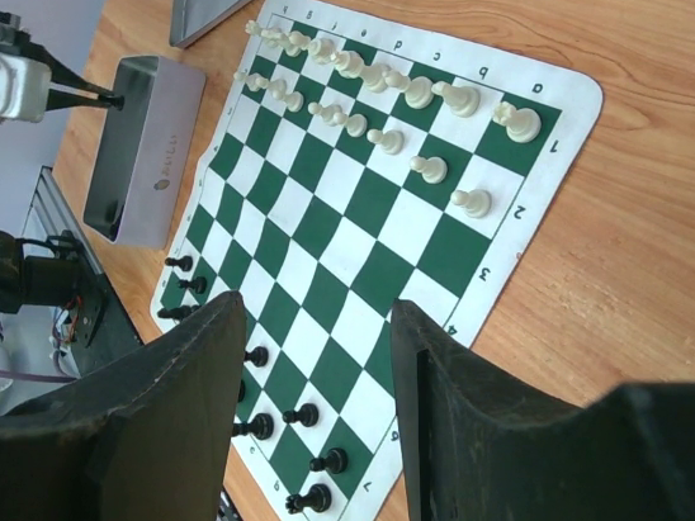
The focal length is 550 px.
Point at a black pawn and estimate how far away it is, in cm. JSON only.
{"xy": [313, 501], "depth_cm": 34.7}
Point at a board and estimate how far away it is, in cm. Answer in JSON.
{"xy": [321, 231], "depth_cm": 38.8}
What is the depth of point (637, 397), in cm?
3.3
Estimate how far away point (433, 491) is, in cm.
7.9
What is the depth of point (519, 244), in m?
0.279
